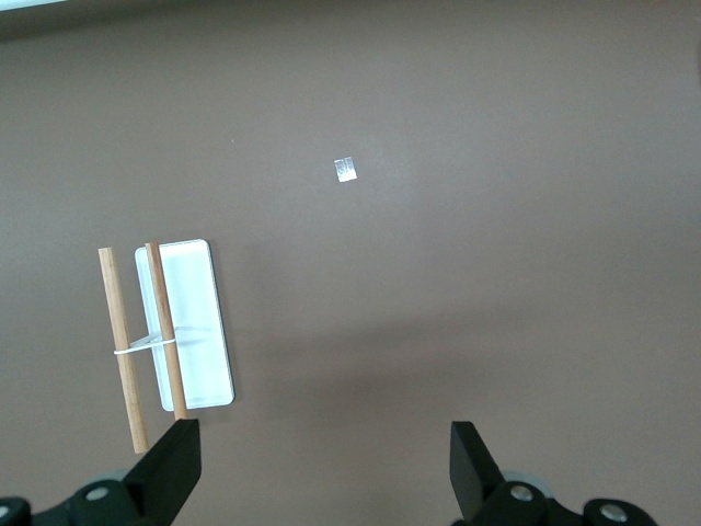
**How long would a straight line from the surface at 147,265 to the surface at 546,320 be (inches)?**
22.1in.

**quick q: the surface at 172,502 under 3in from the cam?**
No.

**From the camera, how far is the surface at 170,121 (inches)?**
23.0in.

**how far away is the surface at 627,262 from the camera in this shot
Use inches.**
22.6in.

